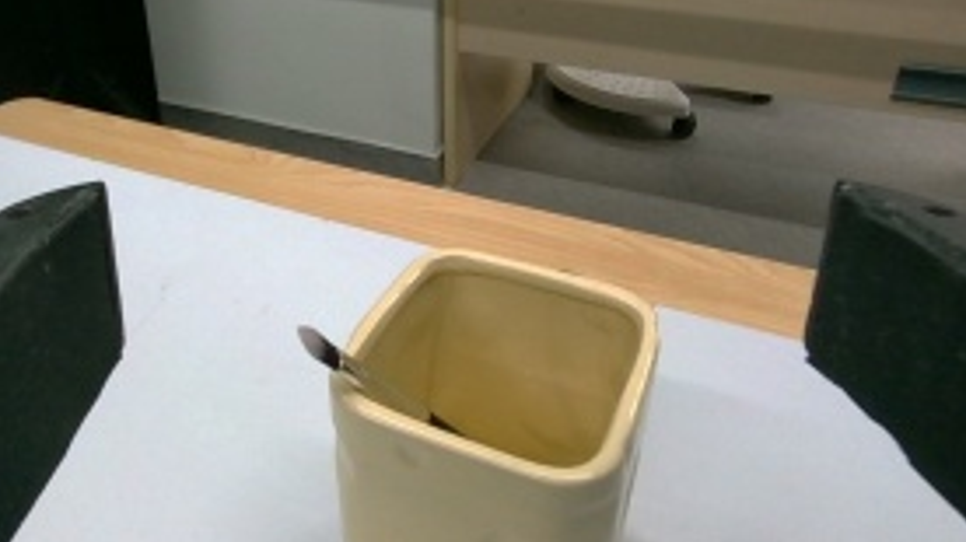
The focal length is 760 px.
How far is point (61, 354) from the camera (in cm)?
7.8
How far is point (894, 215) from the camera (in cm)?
6.8
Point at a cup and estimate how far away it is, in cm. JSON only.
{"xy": [509, 340], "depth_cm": 26.3}
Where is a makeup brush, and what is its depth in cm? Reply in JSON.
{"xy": [376, 386], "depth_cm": 20.6}
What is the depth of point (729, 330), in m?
0.377
